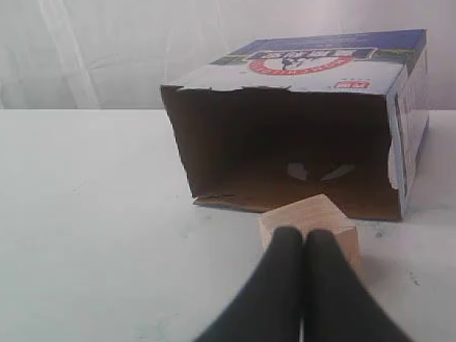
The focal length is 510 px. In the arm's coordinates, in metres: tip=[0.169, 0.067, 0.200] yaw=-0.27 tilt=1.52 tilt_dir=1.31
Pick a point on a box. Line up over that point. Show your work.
Box: at (315, 75)
Where the gripper would land: below the picture
Gap right in the picture ≈ 0.003 m
Gap up in the picture ≈ 0.382 m
Picture right, in the arm's axes = (cos(yaw), sin(yaw)) = (cos(-0.27), sin(-0.27)) = (0.964, -0.267)
Picture up, in the arm's axes = (-sin(yaw), cos(yaw)) = (0.267, 0.964)
Move = gap right × picture right + gap up × picture up = 0.003 × (0.964, -0.267) + 0.382 × (0.267, 0.964) = (0.105, 0.367) m
New position = tip + move = (0.169, 0.067) + (0.105, 0.367) = (0.274, 0.434) m
Distance to move = √(0.105² + 0.367²) = 0.382 m
Lined up already (within 0.02 m)? 0.382 ≥ 0.02, so no
